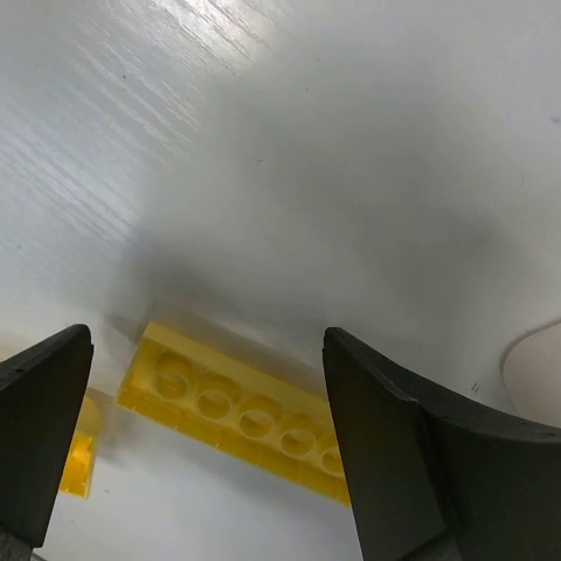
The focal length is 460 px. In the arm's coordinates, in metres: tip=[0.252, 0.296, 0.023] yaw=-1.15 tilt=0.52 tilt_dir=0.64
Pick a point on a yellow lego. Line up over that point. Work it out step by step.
Yellow lego: pixel (182, 385)
Spot straight below the gripper: (209, 324)
Offset right in the image: about -0.008 m
Offset up in the image: about -0.018 m
Image right, in the arm's axes = (cos(yaw), sin(yaw)) = (cos(-1.15), sin(-1.15)) = (0.408, -0.913)
Image up, in the arm's axes = (-sin(yaw), cos(yaw)) = (0.913, 0.408)
Move = offset right * image right + offset up * image up = -0.008 * (0.408, -0.913) + (-0.018) * (0.913, 0.408) = (-0.020, 0.000) m
Target = tip + move = (0.252, 0.296) + (-0.020, 0.000) = (0.232, 0.296) m
Length of the move = sqrt((-0.020)^2 + 0.000^2) = 0.02000 m
Lined up before moving (within 0.02 m)? 0.02000 >= 0.02, so no
